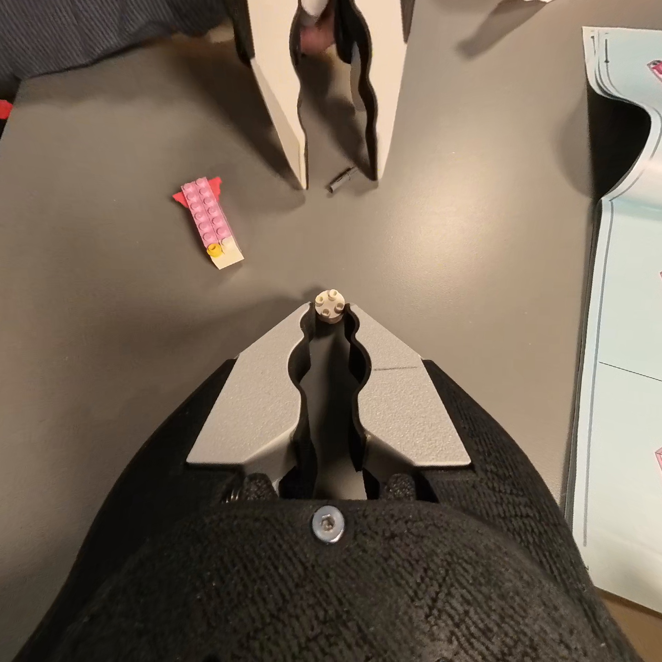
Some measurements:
How far does point (560,68) sit from point (287,1)? I need it in inches.
8
From where this photo was taken, how far away is point (30,225)? I need it in inches.
7
Farther one, point (560,68) or point (192,344)?
point (560,68)
Q: distance between point (192,344) and point (30,225)? I need it in inches.
6
Which is further off, point (287,1) or point (42,241)?
point (42,241)
Give me the depth of point (575,9). I need it in inches.
9
How far is point (489,76) from where the picture was taken? I need it in inches.
8
